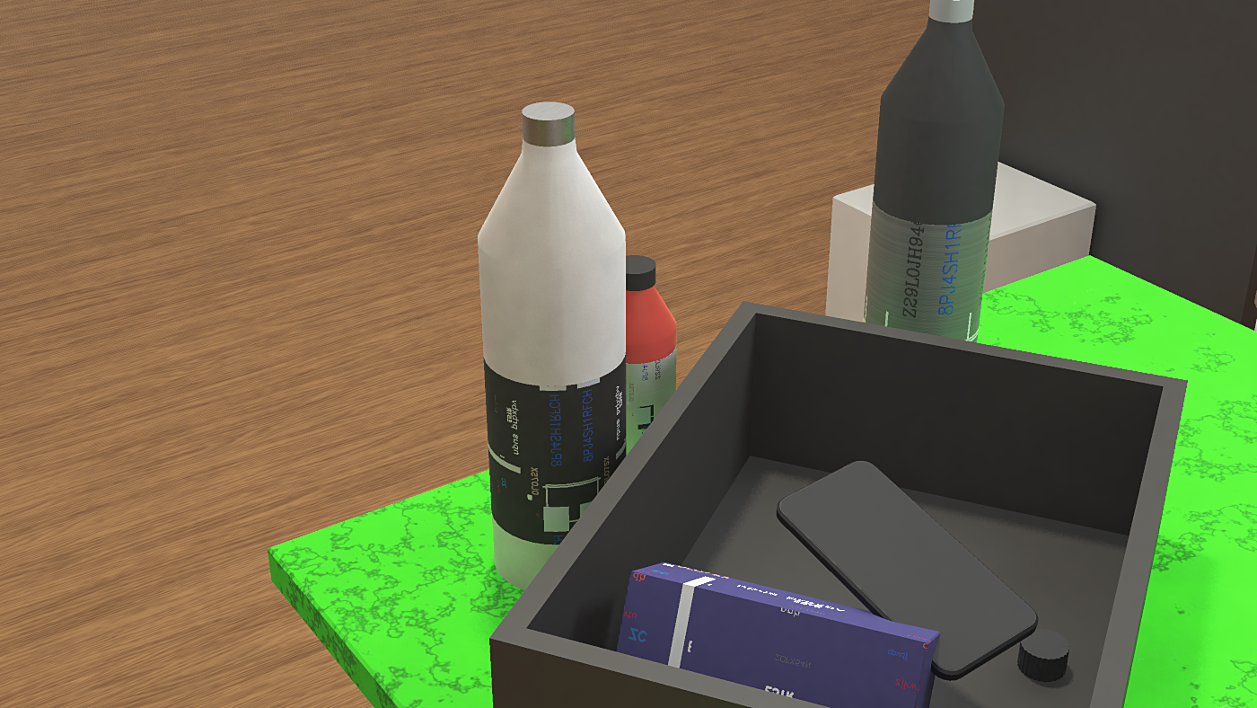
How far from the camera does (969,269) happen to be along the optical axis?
1184 mm

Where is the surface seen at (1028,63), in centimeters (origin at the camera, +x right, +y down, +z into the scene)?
(63.1, -45.8, 254.4)

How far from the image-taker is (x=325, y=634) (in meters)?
1.024

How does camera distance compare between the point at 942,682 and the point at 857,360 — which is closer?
the point at 942,682

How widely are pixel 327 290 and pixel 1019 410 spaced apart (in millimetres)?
1895

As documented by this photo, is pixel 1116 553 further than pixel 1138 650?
Yes

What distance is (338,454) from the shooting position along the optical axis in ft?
7.651

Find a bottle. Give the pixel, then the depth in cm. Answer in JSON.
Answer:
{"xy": [550, 344], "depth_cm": 94.4}

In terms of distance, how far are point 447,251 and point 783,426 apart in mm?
1851

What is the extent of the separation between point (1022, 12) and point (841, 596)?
1.718 metres

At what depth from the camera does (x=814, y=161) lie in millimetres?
3307

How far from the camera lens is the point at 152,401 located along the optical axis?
246.5 centimetres

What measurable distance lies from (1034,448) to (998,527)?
0.059m

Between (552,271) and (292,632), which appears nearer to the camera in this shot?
(552,271)

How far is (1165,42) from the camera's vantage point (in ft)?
7.598

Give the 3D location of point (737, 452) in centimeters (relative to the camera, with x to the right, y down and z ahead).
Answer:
(7.7, 6.9, 113.8)

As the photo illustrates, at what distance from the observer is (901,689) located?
829 millimetres

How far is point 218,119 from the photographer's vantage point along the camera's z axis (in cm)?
352.2
